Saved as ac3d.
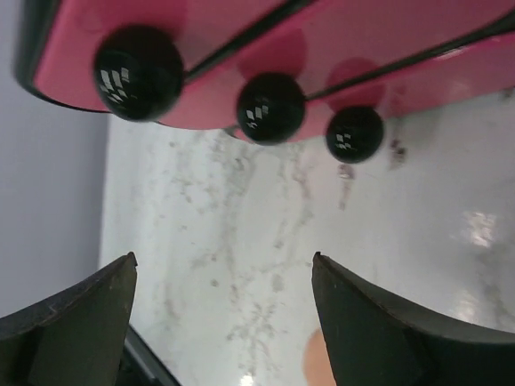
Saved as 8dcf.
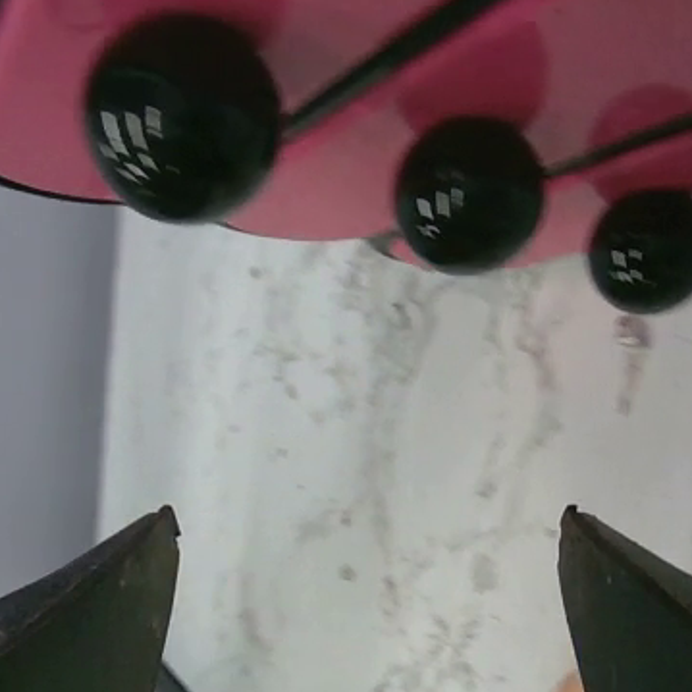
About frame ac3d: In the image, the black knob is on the left.
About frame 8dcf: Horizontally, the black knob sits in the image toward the left.
